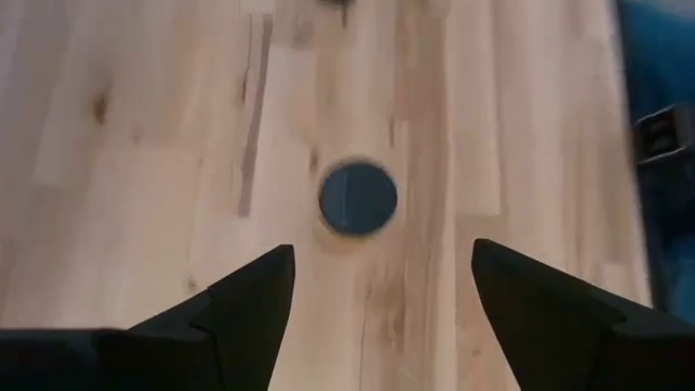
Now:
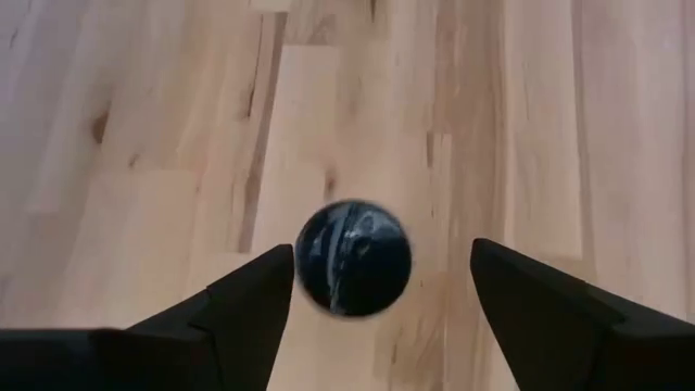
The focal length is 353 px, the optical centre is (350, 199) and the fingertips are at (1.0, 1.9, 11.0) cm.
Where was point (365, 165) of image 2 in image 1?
[342, 145]
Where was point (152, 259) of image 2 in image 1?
[159, 223]
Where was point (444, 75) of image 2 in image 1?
[401, 75]
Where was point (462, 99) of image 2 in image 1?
[414, 94]
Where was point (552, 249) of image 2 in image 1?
[479, 209]
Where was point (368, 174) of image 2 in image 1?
[345, 151]
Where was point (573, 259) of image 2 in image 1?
[493, 216]
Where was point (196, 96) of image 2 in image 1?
[193, 84]
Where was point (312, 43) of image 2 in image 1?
[294, 44]
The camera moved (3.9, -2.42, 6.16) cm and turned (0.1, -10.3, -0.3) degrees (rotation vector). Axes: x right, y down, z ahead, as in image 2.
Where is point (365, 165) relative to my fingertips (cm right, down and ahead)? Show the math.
Match in image 1: (342, 145)
Lens distortion: small
With the camera's turn undone = (342, 145) rotated by (-0.1, 10.3, 0.3) degrees = (406, 145)
Parallax in x = 406 - 365 = 41 px
Pixels from centre = 406 - 350 = 56 px
Depth = (focal length × move right - pixels from centre × move ahead) / parallax = (353 × 3.9 - 56 × 6.16) / 41 = (1376.7 - 344.96) / 41 = 1031.74 / 41 = 25.2 cm
Right of the camera = (x - centre x) × depth / focal length = (365 - 350) × 25.2 / 353 = 1.1 cm
Down from the camera = (y - centre y) × depth / focal length = (165 - 199) × 25.2 / 353 = -2.4 cm
From the fingertips = (right, down, depth) - fingertips = (1.1, -2.4, 25.2) - (1.0, 1.9, 11.0) = (0.1, -4.3, 14.2) cm
Is that point where the fingertips would close? no
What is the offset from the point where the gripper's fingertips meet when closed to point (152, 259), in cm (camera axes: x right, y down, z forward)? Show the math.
Match in image 1: (159, 223)
Lens distortion: small
With the camera's turn undone = (159, 223) rotated by (-0.1, 10.3, 0.3) degrees = (234, 221)
Parallax in x = 234 - 152 = 82 px
Pixels from centre = 234 - 350 = -116 px
Depth = (focal length × move right - pixels from centre × move ahead) / parallax = (353 × 3.9 - (-116) × 6.16) / 82 = (1376.7 - (-714.56)) / 82 = 2091.26 / 82 = 25.5 cm
Right of the camera = (x - centre x) × depth / focal length = (152 - 350) × 25.5 / 353 = -14.3 cm
Down from the camera = (y - centre y) × depth / focal length = (259 - 199) × 25.5 / 353 = 4.3 cm
From the fingertips = (right, down, depth) - fingertips = (-14.3, 4.3, 25.5) - (1.0, 1.9, 11.0) = (-15.3, 2.4, 14.5) cm
Is that point where the fingertips would close? no
